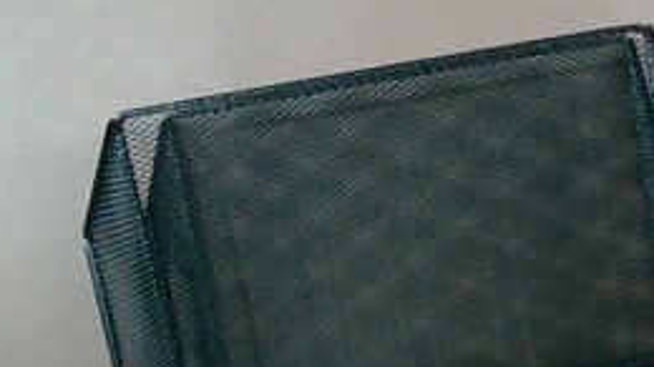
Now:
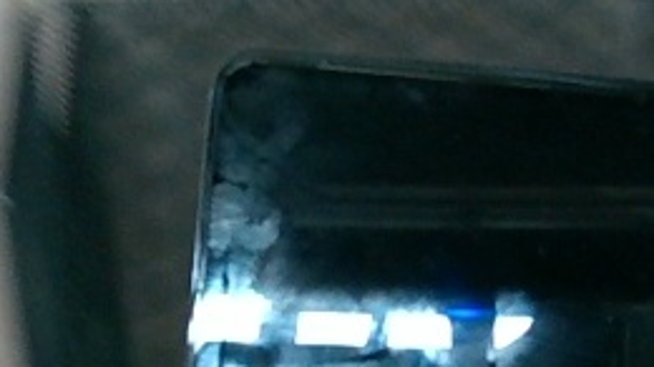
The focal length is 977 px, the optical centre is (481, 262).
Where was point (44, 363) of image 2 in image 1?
[121, 353]
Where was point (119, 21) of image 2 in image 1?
[191, 120]
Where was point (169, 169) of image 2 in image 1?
[239, 227]
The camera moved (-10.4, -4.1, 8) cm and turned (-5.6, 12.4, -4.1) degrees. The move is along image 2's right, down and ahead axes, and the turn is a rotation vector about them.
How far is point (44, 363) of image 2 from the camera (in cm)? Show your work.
Same point in image 1: (121, 353)
Lens distortion: small
Corrected for the turn = (121, 353) rotated by (5.6, -12.4, 4.1) degrees = (-146, 225)
Shift in x = -146 - 44 = -190 px
Pixels from centre = -146 - 481 = -627 px
Depth = (focal length * move right - pixels from centre * move ahead) / shift = (977 * (-10.4) - (-627) * 8) / (-190) = (-10160.8 - (-5016)) / (-190) = -5144.8 / (-190) = 27.1 cm
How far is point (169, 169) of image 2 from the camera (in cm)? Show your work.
Same point in image 1: (239, 227)
Lens distortion: small
Corrected for the turn = (239, 227) rotated by (5.6, -12.4, 4.1) degrees = (1, 97)
Shift in x = 1 - 169 = -168 px
Pixels from centre = 1 - 481 = -480 px
Depth = (focal length * move right - pixels from centre * move ahead) / shift = (977 * (-10.4) - (-480) * 8) / (-168) = (-10160.8 - (-3840)) / (-168) = -6320.8 / (-168) = 37.6 cm
